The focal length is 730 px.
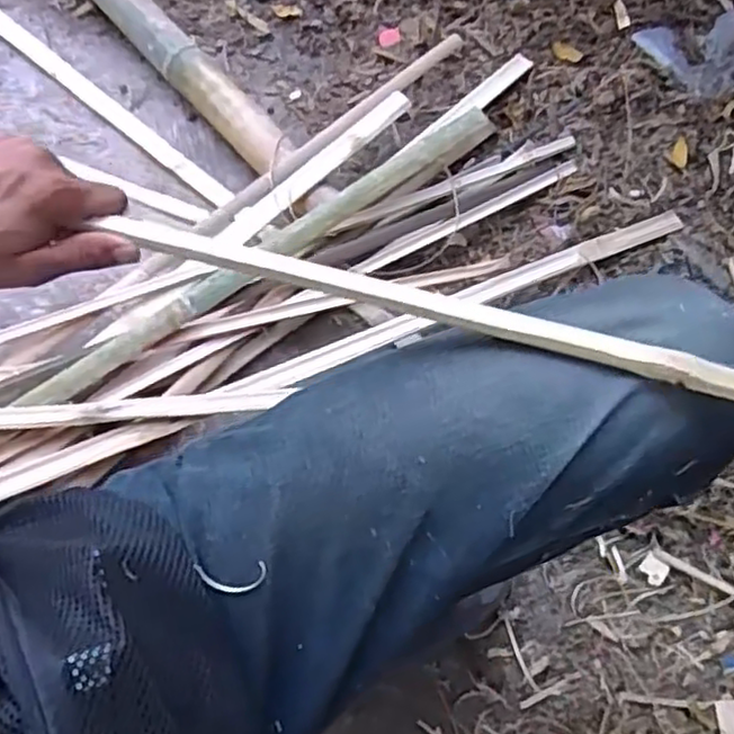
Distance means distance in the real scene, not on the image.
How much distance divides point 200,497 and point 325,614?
95 millimetres

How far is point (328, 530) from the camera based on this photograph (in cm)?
40.0

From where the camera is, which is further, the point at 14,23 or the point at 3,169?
the point at 14,23

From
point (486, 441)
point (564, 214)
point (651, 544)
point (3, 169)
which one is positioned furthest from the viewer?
point (564, 214)

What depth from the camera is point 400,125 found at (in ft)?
3.231

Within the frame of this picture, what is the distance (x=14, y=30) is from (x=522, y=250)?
0.793 m

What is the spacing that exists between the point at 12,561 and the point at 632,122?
0.841m

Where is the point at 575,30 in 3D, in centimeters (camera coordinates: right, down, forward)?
(28.7, -46.2, 97.6)

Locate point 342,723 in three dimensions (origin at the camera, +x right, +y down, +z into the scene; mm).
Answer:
(-22, 351, 733)

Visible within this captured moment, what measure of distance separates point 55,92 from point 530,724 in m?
1.007

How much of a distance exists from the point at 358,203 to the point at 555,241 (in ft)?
0.806

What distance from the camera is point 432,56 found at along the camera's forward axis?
0.974 m

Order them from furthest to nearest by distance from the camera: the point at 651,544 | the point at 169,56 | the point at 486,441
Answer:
the point at 169,56 → the point at 651,544 → the point at 486,441

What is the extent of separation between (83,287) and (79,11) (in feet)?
1.564

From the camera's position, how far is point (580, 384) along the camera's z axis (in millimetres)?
374

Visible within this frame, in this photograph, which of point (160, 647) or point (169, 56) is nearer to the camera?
point (160, 647)

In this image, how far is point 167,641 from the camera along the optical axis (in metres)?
0.385

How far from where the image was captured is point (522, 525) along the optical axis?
1.300ft

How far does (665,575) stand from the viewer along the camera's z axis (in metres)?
0.771

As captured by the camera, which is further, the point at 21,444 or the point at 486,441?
the point at 21,444

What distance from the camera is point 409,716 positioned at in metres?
0.732

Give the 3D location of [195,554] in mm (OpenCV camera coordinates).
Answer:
(-93, 103, 414)

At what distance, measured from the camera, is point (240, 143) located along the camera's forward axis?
0.949 metres
